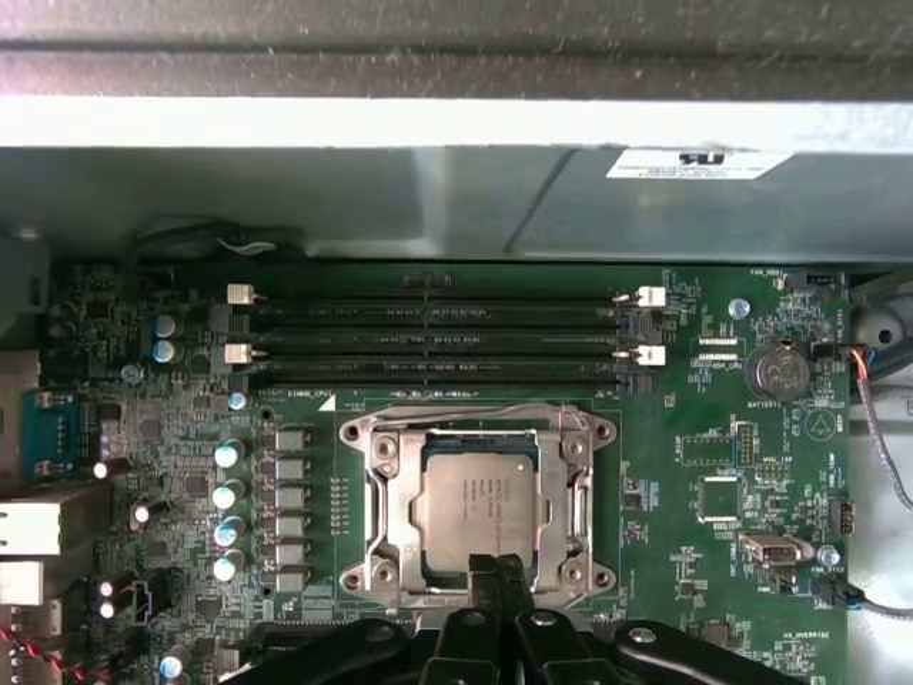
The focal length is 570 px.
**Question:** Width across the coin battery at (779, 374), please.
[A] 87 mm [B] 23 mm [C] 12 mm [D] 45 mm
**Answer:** [B]

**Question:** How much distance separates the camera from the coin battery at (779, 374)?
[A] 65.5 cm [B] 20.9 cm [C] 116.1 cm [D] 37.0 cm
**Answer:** [B]

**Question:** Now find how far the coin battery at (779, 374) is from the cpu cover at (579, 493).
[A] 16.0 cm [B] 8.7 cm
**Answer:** [B]

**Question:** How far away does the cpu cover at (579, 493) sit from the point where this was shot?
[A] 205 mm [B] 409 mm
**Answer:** [A]

